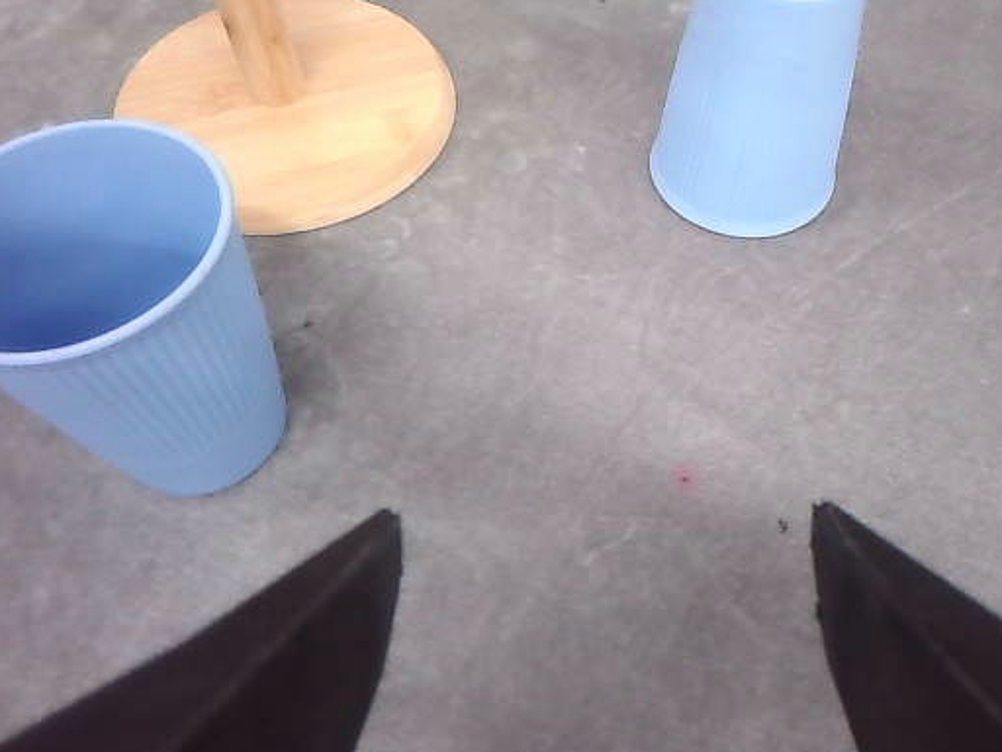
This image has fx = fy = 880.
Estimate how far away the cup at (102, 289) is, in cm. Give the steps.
Real span ~ 11.2 cm
Edge pixels: (64, 126), (149, 485)
Span in pixels = sqrt((149 - 64)**2 + (485 - 126)**2) = 369 px
Depth = focal length * real span / span in pixels = 880 * 11.2 / 369 = 26.7 cm
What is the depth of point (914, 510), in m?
0.310
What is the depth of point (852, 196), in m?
0.393
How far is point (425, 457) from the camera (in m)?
0.315
